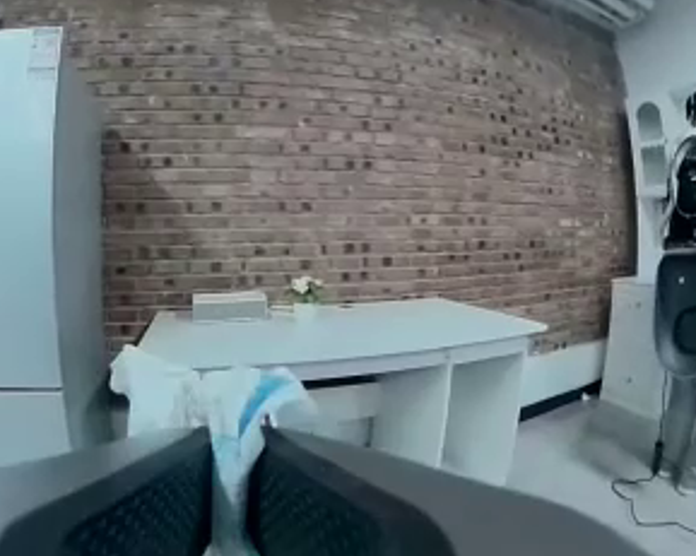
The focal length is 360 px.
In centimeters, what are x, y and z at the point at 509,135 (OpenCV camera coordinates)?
(86.2, -71.1, 183.9)

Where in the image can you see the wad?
(239,417)

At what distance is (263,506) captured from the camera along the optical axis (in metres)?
0.095

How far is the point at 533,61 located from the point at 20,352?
264.5 centimetres

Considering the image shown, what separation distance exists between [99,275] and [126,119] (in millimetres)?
608

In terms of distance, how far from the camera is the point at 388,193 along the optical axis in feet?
5.147

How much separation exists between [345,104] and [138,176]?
2.953 ft

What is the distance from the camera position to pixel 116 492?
0.178 feet

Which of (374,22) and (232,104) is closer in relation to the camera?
(232,104)

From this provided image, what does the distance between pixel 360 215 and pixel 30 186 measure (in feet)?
3.939

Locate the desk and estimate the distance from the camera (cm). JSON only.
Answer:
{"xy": [376, 340], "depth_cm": 100.2}

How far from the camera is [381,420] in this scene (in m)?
1.434

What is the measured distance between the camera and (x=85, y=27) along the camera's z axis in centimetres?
98.8

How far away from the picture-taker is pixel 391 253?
5.230 feet

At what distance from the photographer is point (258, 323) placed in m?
1.117

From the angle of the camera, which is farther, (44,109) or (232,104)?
(232,104)

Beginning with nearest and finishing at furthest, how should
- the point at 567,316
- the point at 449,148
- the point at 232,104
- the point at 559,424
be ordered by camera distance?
the point at 232,104, the point at 449,148, the point at 559,424, the point at 567,316

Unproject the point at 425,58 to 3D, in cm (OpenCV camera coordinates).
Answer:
(41.0, -101.9, 160.8)

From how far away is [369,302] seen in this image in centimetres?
157.2
